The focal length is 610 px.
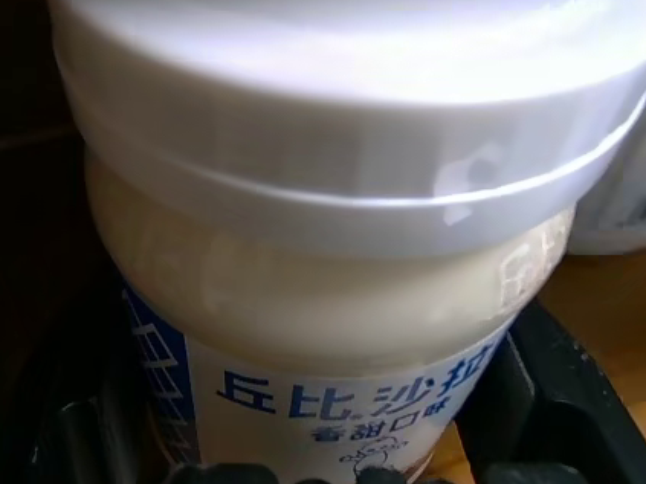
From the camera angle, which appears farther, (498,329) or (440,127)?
(498,329)

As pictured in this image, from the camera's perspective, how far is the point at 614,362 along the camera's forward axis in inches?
5.45

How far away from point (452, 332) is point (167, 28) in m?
0.04

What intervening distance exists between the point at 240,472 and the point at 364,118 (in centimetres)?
3.8

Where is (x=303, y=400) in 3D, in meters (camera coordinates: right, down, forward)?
(-0.002, 0.018, 0.067)

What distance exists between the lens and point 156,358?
71 millimetres

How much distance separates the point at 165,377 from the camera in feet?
0.24

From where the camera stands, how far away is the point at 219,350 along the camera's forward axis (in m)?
0.06

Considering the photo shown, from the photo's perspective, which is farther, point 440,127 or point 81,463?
point 81,463

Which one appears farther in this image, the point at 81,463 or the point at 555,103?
the point at 81,463

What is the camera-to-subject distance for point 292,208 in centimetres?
5.1

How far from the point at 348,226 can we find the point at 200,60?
1.8cm

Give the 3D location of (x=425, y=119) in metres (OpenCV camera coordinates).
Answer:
(0.008, -0.009, 0.047)

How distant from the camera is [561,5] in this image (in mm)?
54

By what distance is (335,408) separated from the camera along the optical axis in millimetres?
68

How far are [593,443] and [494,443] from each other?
16 mm

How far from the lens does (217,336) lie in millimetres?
61

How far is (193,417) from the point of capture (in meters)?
0.07

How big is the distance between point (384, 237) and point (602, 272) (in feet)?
0.40

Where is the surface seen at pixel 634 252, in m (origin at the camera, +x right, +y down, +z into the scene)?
(0.078, 0.003, 0.159)
